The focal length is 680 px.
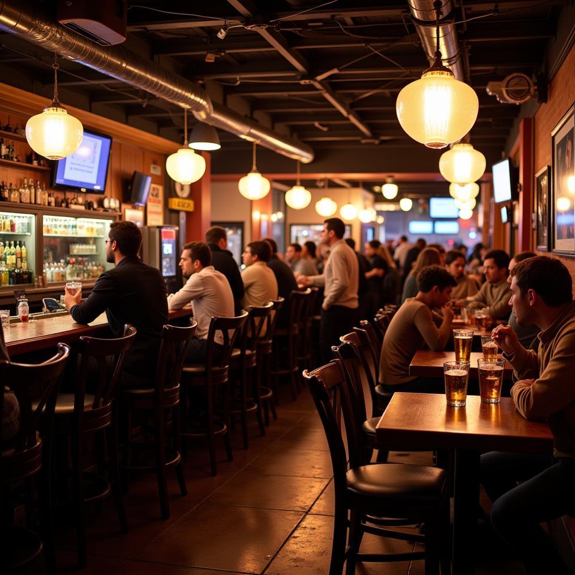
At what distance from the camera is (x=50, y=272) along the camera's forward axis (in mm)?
7692

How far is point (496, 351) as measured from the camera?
3.02 meters

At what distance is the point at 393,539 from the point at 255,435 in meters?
2.13

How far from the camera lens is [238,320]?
451 centimetres

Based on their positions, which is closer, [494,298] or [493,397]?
[493,397]

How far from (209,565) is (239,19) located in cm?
384

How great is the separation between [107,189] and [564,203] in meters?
6.15

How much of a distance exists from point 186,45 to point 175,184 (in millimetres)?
4583

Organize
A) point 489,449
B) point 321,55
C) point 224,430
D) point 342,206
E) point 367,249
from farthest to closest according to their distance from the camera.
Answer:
1. point 342,206
2. point 367,249
3. point 321,55
4. point 224,430
5. point 489,449

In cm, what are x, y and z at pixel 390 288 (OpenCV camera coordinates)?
(173, 2, 1152)

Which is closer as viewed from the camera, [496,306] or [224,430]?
[224,430]

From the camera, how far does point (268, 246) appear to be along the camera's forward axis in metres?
6.78

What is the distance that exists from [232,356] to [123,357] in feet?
6.10

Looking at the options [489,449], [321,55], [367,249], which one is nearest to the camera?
[489,449]

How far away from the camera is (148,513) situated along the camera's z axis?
12.3ft

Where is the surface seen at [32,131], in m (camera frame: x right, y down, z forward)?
(-1.85, -1.13, 4.97)

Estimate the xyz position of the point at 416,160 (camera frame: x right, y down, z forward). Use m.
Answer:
(2.33, -2.30, 12.37)

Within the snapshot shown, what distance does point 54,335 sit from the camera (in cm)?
373

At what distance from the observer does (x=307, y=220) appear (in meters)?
18.4

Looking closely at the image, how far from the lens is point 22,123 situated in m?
7.33

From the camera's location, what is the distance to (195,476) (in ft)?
14.5

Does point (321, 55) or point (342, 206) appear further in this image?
point (342, 206)

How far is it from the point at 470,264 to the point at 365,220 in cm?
319
